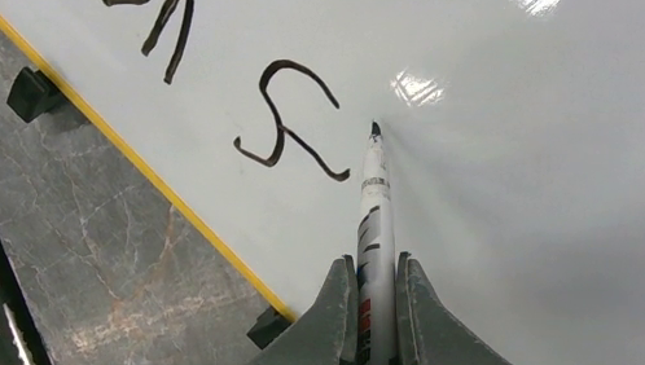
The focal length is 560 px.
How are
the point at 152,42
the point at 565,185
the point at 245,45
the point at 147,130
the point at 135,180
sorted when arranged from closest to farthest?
the point at 565,185, the point at 245,45, the point at 152,42, the point at 147,130, the point at 135,180

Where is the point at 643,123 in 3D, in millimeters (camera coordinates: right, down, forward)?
(87, -16, 143)

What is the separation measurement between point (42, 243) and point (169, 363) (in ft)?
0.29

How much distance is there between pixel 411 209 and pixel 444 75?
0.05 m

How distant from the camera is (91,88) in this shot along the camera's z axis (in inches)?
10.28

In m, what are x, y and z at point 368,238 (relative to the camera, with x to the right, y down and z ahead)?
(0.012, 0.015, 0.144)

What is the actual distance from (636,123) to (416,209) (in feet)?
0.26

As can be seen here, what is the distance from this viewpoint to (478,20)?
155mm

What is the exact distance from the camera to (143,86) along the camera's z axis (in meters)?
0.24

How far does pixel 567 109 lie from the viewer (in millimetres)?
152

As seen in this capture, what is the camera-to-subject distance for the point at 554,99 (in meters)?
0.15

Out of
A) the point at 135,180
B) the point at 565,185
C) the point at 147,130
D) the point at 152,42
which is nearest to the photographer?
the point at 565,185

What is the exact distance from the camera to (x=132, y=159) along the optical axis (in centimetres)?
27.2

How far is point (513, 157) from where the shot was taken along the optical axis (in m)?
0.17

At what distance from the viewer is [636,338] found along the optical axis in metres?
0.17

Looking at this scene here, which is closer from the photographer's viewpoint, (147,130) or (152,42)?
(152,42)

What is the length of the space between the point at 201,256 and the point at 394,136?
0.15 meters

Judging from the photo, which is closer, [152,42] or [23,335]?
[152,42]

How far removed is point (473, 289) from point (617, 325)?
0.05 metres

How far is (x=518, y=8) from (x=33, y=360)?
289 mm

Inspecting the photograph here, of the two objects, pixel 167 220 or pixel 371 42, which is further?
pixel 167 220

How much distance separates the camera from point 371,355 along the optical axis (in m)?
0.09

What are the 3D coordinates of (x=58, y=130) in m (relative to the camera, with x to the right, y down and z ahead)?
(-0.129, -0.026, 0.296)
